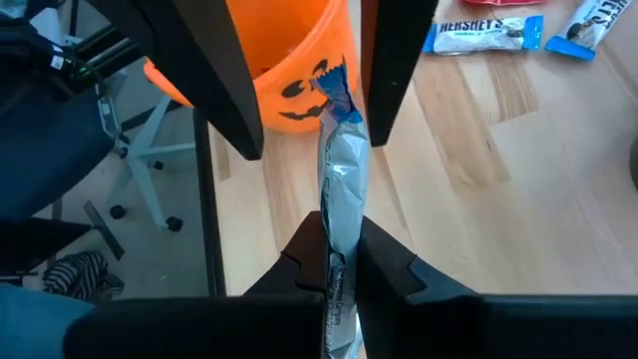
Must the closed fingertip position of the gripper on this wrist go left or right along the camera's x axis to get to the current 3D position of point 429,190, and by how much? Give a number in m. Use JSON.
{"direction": "right", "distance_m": 0.084}

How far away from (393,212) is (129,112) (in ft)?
6.24

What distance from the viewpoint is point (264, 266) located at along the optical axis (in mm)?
313

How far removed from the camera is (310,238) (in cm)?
8.5

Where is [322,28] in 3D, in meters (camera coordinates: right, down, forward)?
(0.003, -0.089, 0.192)

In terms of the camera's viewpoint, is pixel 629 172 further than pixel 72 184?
No

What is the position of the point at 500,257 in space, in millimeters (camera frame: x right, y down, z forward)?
(137, 60, 241)

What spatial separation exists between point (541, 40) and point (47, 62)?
2.030 feet

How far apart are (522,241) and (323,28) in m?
0.21

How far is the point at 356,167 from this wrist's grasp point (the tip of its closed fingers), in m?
0.04

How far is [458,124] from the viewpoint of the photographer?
278 mm

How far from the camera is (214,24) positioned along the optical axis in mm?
75

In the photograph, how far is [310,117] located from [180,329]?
25.5 cm

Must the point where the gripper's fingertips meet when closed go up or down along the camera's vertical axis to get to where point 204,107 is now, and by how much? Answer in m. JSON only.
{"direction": "up", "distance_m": 0.035}

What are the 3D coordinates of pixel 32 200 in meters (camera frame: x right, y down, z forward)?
(-0.939, 0.077, 1.058)

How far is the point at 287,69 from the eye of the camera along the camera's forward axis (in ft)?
0.65

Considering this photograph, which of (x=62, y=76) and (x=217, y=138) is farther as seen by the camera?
(x=62, y=76)

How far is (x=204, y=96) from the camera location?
0.246 ft

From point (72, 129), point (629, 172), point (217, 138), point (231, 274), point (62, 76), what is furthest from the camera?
point (72, 129)

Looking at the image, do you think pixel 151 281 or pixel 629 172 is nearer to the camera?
pixel 629 172

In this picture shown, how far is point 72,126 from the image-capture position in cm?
104.1

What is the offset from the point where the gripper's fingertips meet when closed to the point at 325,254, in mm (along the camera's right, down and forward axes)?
(-9, -1, -34)

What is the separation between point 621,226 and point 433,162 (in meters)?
0.13

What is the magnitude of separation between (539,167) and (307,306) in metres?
0.27

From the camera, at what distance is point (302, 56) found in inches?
7.80

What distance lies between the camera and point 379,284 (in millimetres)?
69

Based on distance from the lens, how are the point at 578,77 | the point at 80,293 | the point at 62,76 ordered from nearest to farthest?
the point at 578,77
the point at 62,76
the point at 80,293
